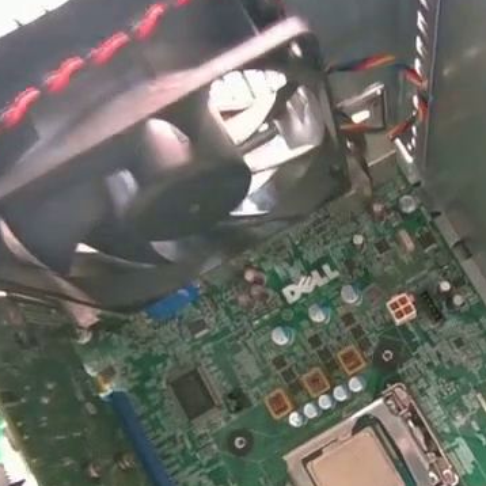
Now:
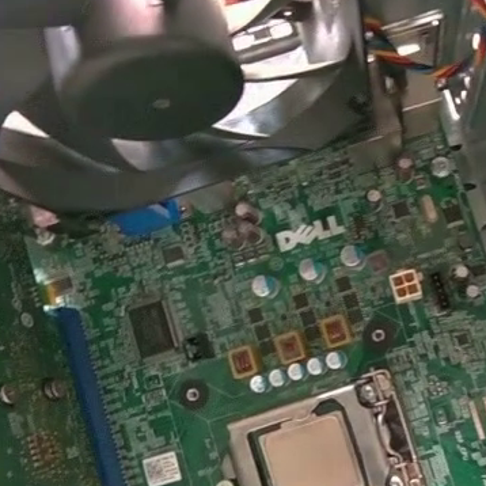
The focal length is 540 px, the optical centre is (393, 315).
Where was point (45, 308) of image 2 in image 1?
[101, 396]
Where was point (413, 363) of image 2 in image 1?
[422, 372]
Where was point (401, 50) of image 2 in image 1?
[355, 118]
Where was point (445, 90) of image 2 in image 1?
[396, 139]
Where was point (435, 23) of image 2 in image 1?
[378, 92]
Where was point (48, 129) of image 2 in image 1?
[99, 247]
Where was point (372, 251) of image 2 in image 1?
[366, 286]
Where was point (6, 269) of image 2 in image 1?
[65, 368]
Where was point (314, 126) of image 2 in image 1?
[303, 197]
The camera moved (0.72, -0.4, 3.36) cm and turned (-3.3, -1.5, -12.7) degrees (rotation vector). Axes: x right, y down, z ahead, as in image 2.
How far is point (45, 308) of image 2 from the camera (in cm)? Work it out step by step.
In image 1: (101, 396)
Lens distortion: small
Without the rotation = (101, 396) rotated by (3.3, 1.5, 12.7) degrees = (113, 301)
Shift in x = 113 - 45 = 68 px
Pixels from centre = 113 - 393 = -280 px
Depth = (focal length * move right - pixels from centre * move ahead) / shift = (540 * 0.72 - (-280) * 3.36) / 68 = (388.8 - (-940.8)) / 68 = 1329.6 / 68 = 19.6 cm
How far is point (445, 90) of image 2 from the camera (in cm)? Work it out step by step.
In image 1: (396, 139)
Lens distortion: small
Without the rotation = (396, 139) rotated by (3.3, 1.5, 12.7) degrees = (453, 111)
Shift in y = 111 - 90 = 21 px
Pixels from centre = 111 - 315 = -204 px
Depth = (focal length * move down - pixels from centre * move ahead) / shift = (540 * (-0.4) - (-204) * 3.36) / 21 = (-216 - (-685.44)) / 21 = 469.44 / 21 = 22.4 cm
